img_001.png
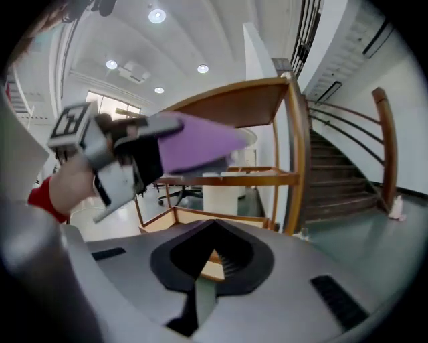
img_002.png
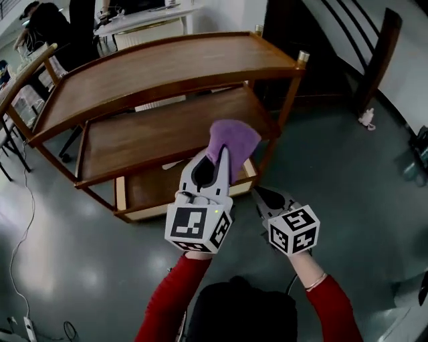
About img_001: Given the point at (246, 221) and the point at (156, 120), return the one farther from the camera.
point at (246, 221)

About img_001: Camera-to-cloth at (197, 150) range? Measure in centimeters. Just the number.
14.6

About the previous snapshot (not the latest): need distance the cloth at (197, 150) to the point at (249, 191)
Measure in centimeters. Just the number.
158.5

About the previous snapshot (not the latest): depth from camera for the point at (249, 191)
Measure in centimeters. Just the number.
157.8

